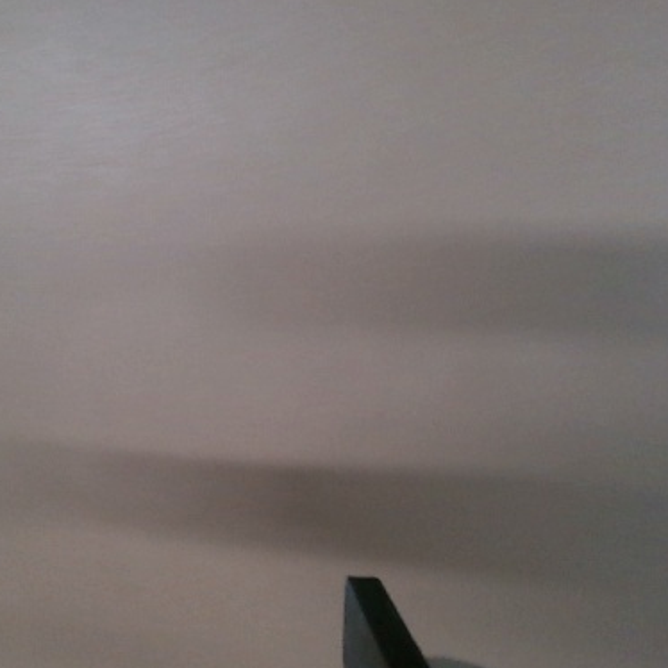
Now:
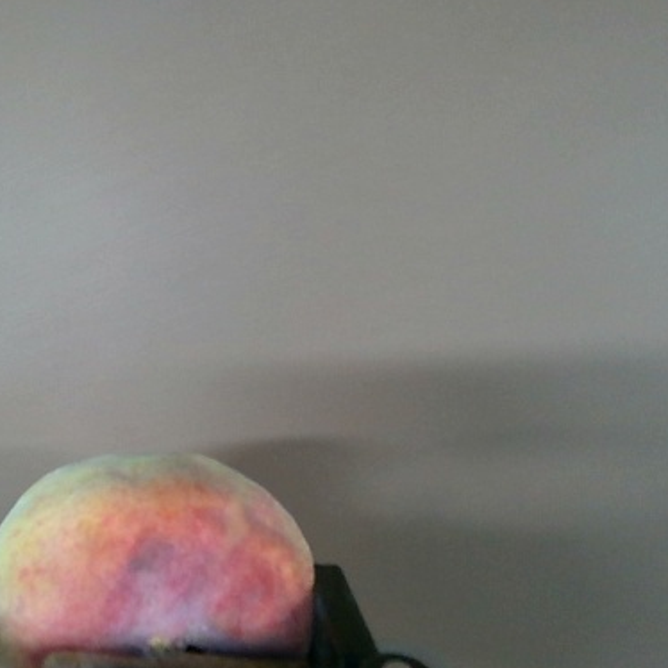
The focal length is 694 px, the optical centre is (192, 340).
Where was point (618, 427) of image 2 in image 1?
[387, 385]
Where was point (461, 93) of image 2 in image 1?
[263, 43]
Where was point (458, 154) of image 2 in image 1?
[256, 107]
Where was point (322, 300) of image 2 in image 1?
[124, 244]
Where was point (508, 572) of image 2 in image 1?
[278, 502]
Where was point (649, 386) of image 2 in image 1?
[419, 349]
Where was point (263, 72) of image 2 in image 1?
[74, 11]
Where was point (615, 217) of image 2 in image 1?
[403, 180]
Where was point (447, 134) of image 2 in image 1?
[247, 86]
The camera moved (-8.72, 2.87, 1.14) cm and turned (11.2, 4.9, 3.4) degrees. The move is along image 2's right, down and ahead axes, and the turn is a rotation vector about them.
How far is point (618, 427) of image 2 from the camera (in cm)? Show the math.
Same point in image 1: (387, 385)
Lens distortion: small
Corrected for the turn = (387, 385) rotated by (-11.2, -4.9, -3.4) degrees = (335, 512)
Parallax in x = 335 - 618 = -283 px
Pixels from centre = 335 - 192 = 143 px
Depth = (focal length · move right - pixels from centre · move ahead) / parallax = (694 · (-8.72) - 143 · 1.14) / (-283) = (-6051.68 - 163.02) / (-283) = -6214.7 / (-283) = 22.0 cm
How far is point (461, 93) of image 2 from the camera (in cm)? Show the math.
Same point in image 1: (263, 43)
Lens distortion: small
Corrected for the turn = (263, 43) rotated by (-11.2, -4.9, -3.4) degrees = (188, 192)
Parallax in x = 188 - 461 = -273 px
Pixels from centre = 188 - 192 = -4 px
Depth = (focal length · move right - pixels from centre · move ahead) / parallax = (694 · (-8.72) - (-4) · 1.14) / (-273) = (-6051.68 - (-4.56)) / (-273) = -6047.12 / (-273) = 22.2 cm
